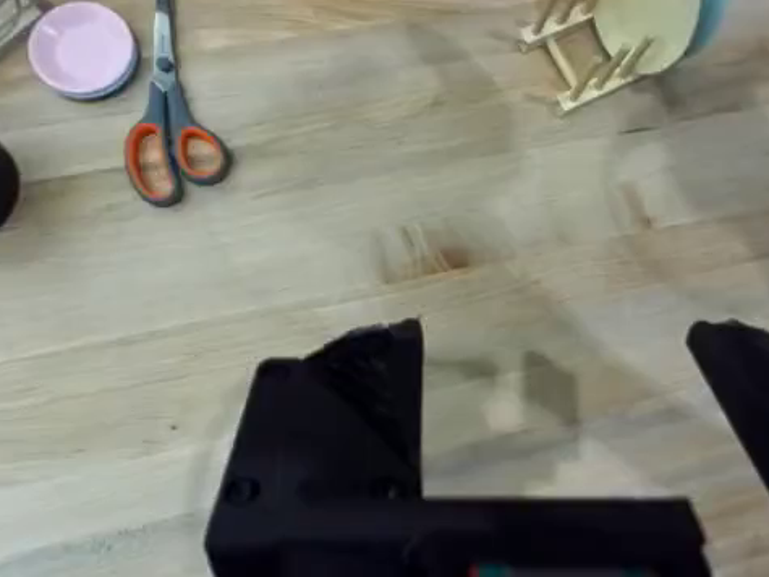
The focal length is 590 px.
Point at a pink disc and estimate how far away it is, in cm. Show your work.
Location: (80, 41)
Endpoints: (28, 47), (133, 47)
Span in the image = 133 - 28 = 105 px
Real span ≈ 8.1 cm
Distance = focal length × real span / span in the image = 590 × 8.1 / 105 = 45.5 cm
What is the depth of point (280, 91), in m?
0.498
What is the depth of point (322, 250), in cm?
47.8
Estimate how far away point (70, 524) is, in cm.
42.6
